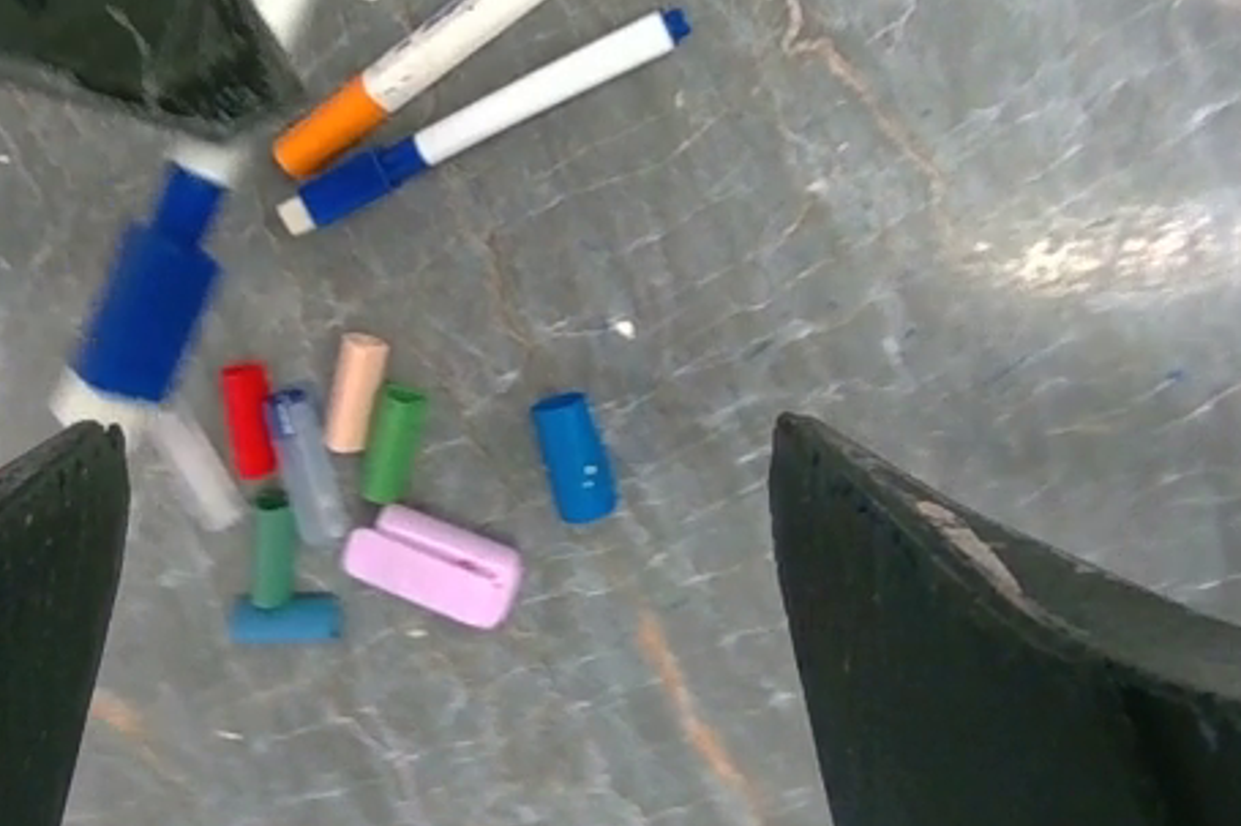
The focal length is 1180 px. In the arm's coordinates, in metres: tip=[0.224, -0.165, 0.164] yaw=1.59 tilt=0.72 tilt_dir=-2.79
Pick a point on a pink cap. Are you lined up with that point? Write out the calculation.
Pink cap: pixel (421, 560)
Going straight down, the gripper lands at: (618, 244)
Gap right in the image ≈ -0.047 m
Gap up in the image ≈ -0.082 m
Image right, in the arm's axes = (cos(yaw), sin(yaw)) = (cos(1.59), sin(1.59)) = (-0.019, 1.000)
Image up, in the arm's axes = (-sin(yaw), cos(yaw)) = (-1.000, -0.019)
Move = gap right × image right + gap up × image up = -0.047 × (-0.019, 1.000) + (-0.082) × (-1.000, -0.019) = (0.083, -0.045) m
New position = tip + move = (0.224, -0.165) + (0.083, -0.045) = (0.307, -0.210) m
Length of the move = √(0.083² + (-0.045)²) = 0.094 m
Lined up (within 0.02 m)? 0.094 ≥ 0.02, so no
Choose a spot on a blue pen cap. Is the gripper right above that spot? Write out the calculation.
Blue pen cap: pixel (574, 456)
Going straight down, the gripper lands at: (618, 244)
Gap right in the image ≈ -0.008 m
Gap up in the image ≈ -0.052 m
Image right, in the arm's axes = (cos(yaw), sin(yaw)) = (cos(1.59), sin(1.59)) = (-0.019, 1.000)
Image up, in the arm's axes = (-sin(yaw), cos(yaw)) = (-1.000, -0.019)
Move = gap right × image right + gap up × image up = -0.008 × (-0.019, 1.000) + (-0.052) × (-1.000, -0.019) = (0.052, -0.007) m
New position = tip + move = (0.224, -0.165) + (0.052, -0.007) = (0.276, -0.172) m
Length of the move = √(0.052² + (-0.007)²) = 0.052 m
Lined up (within 0.02 m)? 0.052 ≥ 0.02, so no
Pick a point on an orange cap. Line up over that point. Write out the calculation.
Orange cap: pixel (350, 115)
Going straight down, the gripper lands at: (618, 244)
Gap right in the image ≈ -0.065 m
Gap up in the image ≈ 0.031 m
Image right, in the arm's axes = (cos(yaw), sin(yaw)) = (cos(1.59), sin(1.59)) = (-0.019, 1.000)
Image up, in the arm's axes = (-sin(yaw), cos(yaw)) = (-1.000, -0.019)
Move = gap right × image right + gap up × image up = -0.065 × (-0.019, 1.000) + 0.031 × (-1.000, -0.019) = (-0.030, -0.066) m
New position = tip + move = (0.224, -0.165) + (-0.030, -0.066) = (0.194, -0.231) m
Length of the move = √((-0.030)² + (-0.066)²) = 0.072 m
Lined up already (within 0.02 m)? 0.072 ≥ 0.02, so no
